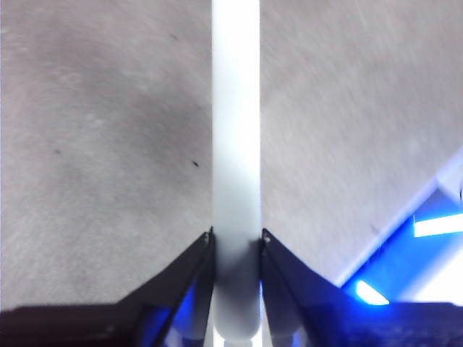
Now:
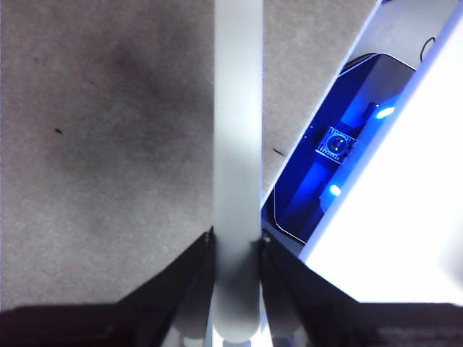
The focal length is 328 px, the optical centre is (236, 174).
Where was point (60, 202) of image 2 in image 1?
[175, 222]
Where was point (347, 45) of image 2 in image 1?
[449, 163]
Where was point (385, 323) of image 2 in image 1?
on the gripper
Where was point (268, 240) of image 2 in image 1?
on the gripper
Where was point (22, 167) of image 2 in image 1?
[154, 184]
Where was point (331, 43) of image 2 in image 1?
[437, 158]
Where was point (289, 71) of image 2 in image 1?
[397, 169]
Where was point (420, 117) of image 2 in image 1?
out of view
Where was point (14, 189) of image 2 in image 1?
[141, 200]
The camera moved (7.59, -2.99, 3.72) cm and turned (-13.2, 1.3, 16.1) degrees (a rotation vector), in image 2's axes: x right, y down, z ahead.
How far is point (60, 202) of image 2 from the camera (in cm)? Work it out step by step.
Same point in image 1: (175, 222)
Lens distortion: small
With the camera's turn undone = (175, 222) rotated by (13.2, -1.3, -16.1) degrees = (173, 163)
Shift in x = 173 - 60 = 113 px
Pixels from centre = 173 - 236 = -63 px
Depth = (focal length · move right - pixels from centre · move ahead) / shift = (328 · 7.59 - (-63) · 3.72) / 113 = (2489.52 - (-234.36)) / 113 = 2723.88 / 113 = 24.1 cm
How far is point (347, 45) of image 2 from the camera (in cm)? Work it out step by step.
Same point in image 1: (449, 163)
Lens distortion: small
With the camera's turn undone = (449, 163) rotated by (13.2, -1.3, -16.1) degrees = (428, 26)
Shift in x = 428 - 347 = 81 px
Pixels from centre = 428 - 236 = 192 px
Depth = (focal length · move right - pixels from centre · move ahead) / shift = (328 · 7.59 - 192 · 3.72) / 81 = (2489.52 - 714.24) / 81 = 1775.28 / 81 = 21.9 cm
